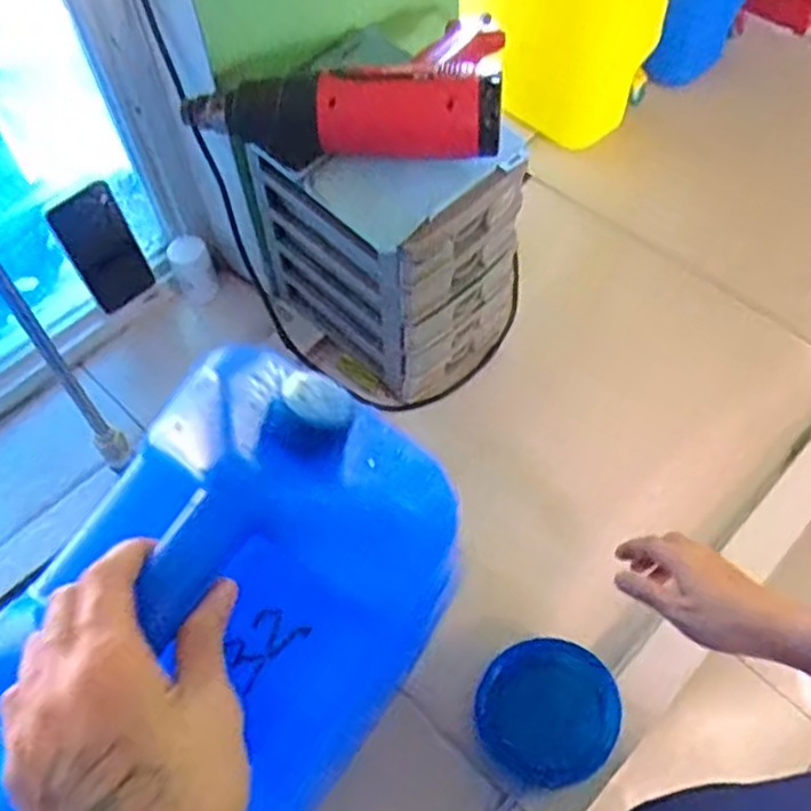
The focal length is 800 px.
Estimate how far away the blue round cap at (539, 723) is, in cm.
71.7
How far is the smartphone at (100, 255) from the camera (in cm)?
89.6
